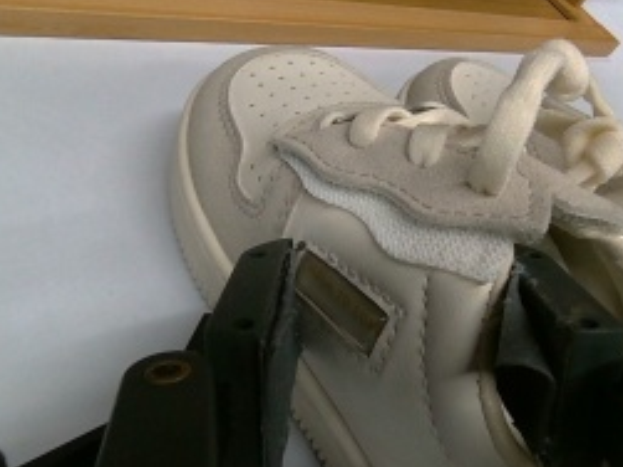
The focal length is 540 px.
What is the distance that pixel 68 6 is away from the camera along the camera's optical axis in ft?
0.597

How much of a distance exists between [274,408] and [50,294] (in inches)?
3.08

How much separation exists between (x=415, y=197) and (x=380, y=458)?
4.5 centimetres

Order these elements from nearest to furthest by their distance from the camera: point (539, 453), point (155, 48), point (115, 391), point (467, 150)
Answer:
point (539, 453) < point (467, 150) < point (115, 391) < point (155, 48)

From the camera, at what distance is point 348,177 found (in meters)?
0.096

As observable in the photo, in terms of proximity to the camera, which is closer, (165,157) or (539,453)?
(539,453)

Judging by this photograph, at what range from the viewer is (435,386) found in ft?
0.271

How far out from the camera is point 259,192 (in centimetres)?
11.5

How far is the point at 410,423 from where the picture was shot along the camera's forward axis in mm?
85

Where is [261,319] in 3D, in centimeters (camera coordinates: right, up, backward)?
(-0.7, -1.2, -7.4)

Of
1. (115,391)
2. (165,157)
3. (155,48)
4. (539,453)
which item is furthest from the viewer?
(155,48)

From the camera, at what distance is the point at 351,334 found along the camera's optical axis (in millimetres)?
92

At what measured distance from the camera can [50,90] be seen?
0.169 meters

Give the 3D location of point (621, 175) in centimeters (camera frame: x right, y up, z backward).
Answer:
(7.0, 1.3, -11.8)

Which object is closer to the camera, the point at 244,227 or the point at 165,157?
the point at 244,227

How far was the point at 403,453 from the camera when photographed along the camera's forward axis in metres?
0.087

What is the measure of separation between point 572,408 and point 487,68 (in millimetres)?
143

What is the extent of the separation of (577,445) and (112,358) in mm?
98

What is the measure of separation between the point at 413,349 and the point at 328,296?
0.018 meters

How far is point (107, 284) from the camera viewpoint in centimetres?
13.5

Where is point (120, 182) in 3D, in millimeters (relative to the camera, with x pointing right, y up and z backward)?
(-53, 14, -156)

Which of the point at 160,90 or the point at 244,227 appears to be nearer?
the point at 244,227
